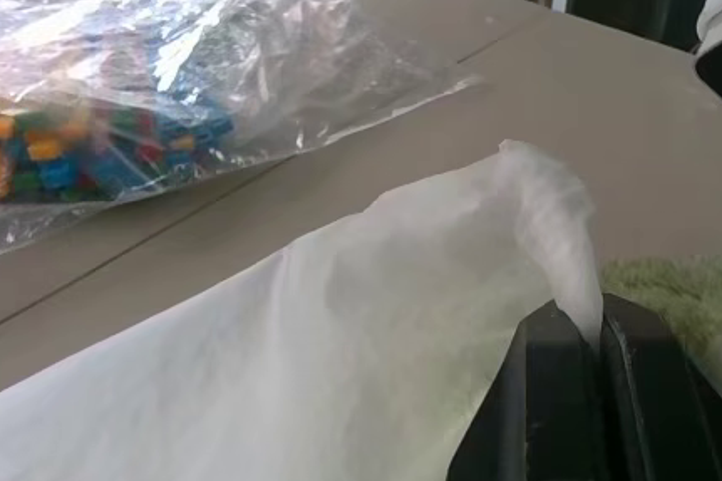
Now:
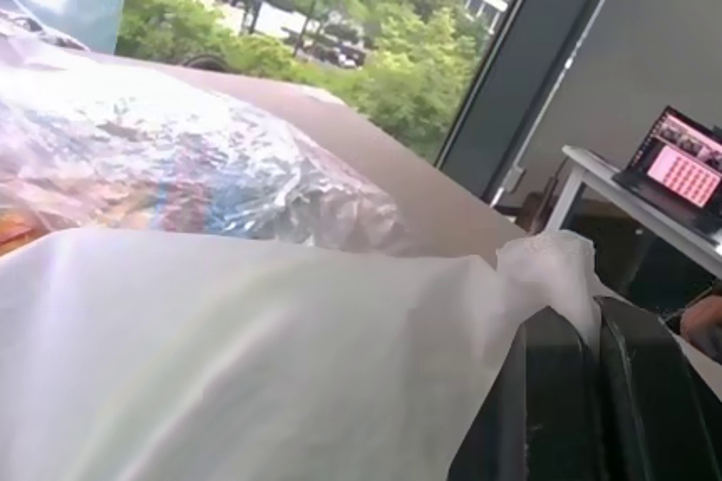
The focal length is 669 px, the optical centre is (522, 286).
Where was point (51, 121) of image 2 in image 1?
out of view
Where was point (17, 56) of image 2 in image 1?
out of view
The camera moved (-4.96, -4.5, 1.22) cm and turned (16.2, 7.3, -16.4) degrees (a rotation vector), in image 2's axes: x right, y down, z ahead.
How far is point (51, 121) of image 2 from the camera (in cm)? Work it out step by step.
In image 1: out of view, so can't triangulate
Depth by eye ≈ 29.3 cm
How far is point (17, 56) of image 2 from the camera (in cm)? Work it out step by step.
In image 1: out of view, so can't triangulate
Depth by eye ≈ 31.2 cm
